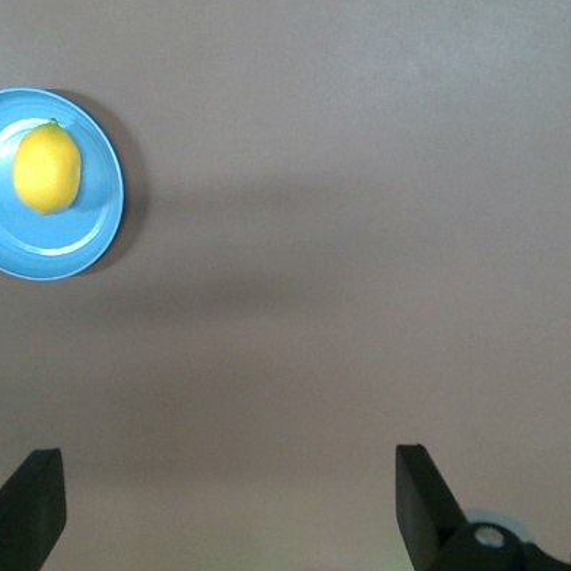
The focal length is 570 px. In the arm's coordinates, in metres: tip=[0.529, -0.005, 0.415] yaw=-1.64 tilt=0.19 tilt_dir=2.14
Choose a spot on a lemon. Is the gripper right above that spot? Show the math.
Lemon: at (47, 165)
Going straight down, the gripper lands at: (317, 213)
Error right in the picture ≈ -0.248 m
Error up in the picture ≈ 0.054 m
Picture right, in the arm's axes = (cos(yaw), sin(yaw)) = (cos(-1.64), sin(-1.64)) = (-0.069, -0.998)
Picture up, in the arm's axes = (-sin(yaw), cos(yaw)) = (0.998, -0.069)
Move = error right × picture right + error up × picture up = -0.248 × (-0.069, -0.998) + 0.054 × (0.998, -0.069) = (0.071, 0.244) m
Goal = tip + move = (0.529, -0.005) + (0.071, 0.244) = (0.600, 0.239) m
Length of the move = √(0.071² + 0.244²) = 0.254 m
Lined up (within 0.02 m)? 0.254 ≥ 0.02, so no
